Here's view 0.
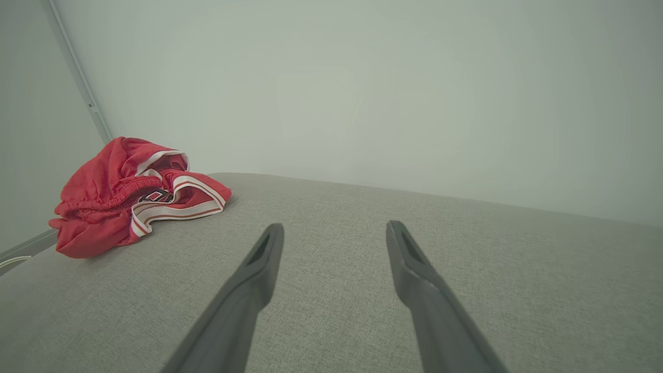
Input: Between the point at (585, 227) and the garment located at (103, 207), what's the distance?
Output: 0.641 m
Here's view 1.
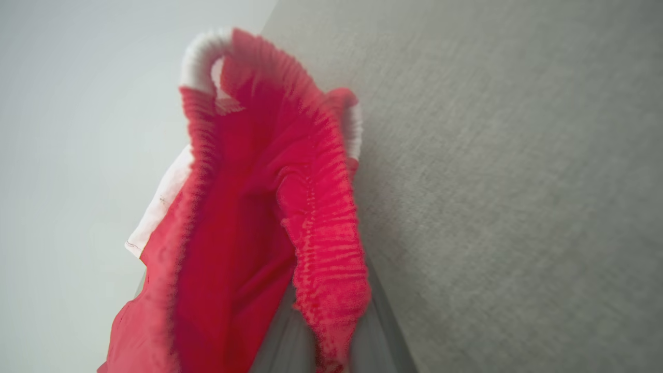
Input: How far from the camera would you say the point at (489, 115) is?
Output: 0.081 m
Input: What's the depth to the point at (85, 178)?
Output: 0.483 m
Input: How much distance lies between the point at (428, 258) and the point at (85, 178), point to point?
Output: 0.654 m
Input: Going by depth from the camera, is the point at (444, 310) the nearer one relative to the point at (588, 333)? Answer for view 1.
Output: No
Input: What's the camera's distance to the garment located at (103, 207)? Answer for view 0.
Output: 0.346 m
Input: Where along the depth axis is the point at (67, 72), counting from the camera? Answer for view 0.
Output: 0.864 m
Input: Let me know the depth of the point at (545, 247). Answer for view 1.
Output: 0.062 m
